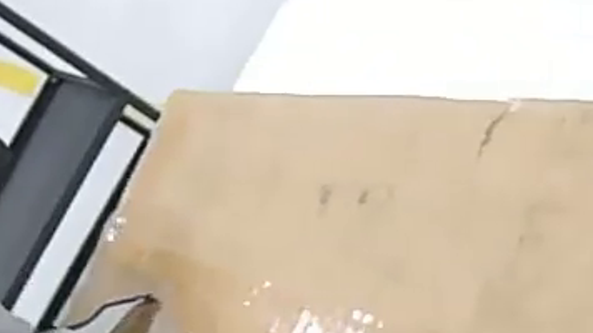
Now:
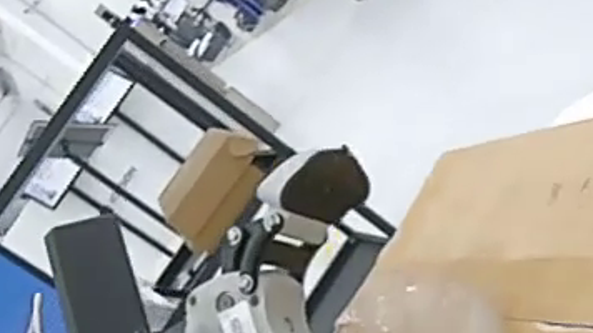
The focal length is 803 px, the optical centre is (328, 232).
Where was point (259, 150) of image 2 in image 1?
out of view
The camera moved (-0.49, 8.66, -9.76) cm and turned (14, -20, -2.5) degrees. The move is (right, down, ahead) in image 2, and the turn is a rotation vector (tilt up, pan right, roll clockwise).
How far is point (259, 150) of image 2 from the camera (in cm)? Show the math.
Same point in image 1: out of view, so can't triangulate
Depth by eye ≈ 153.2 cm
